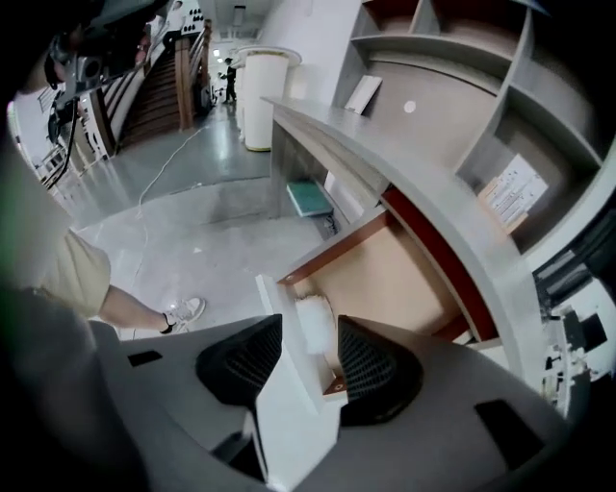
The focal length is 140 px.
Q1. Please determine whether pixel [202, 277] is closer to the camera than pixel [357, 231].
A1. No.

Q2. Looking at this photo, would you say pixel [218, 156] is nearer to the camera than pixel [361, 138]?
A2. No.

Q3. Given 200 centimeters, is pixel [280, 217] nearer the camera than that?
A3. Yes.

